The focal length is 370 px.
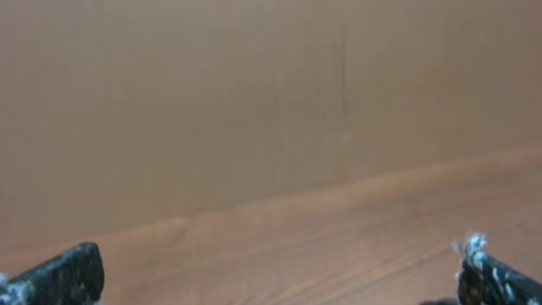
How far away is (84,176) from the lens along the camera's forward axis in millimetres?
709

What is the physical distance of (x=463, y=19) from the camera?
29.03 inches

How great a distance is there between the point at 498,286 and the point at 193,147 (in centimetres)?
68.5

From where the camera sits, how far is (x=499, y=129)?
0.882 metres

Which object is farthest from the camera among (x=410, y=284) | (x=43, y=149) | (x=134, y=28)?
(x=43, y=149)

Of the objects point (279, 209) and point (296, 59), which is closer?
point (296, 59)

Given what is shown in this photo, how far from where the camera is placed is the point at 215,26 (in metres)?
0.644

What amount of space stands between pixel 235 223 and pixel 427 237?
36.5 centimetres

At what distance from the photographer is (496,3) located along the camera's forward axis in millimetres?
738

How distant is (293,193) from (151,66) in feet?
1.294

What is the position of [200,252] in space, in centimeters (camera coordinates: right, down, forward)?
(-12.8, 18.2, 68.4)

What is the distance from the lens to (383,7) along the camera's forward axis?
0.691 m

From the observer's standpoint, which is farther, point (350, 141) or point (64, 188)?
point (350, 141)

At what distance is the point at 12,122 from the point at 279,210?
50.8 cm

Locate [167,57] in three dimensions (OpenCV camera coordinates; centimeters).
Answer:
(-18.2, -16.9, 64.9)

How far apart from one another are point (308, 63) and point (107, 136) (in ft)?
1.318

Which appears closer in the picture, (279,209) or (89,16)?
(89,16)

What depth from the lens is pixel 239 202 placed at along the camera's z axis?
2.650 ft

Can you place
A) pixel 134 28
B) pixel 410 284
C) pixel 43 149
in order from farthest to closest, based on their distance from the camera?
1. pixel 43 149
2. pixel 134 28
3. pixel 410 284

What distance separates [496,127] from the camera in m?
0.876

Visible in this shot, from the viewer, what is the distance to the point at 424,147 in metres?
0.851

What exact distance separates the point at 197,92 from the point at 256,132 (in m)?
0.144

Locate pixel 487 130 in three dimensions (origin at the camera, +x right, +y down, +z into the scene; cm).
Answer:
(53.2, -5.4, 87.4)
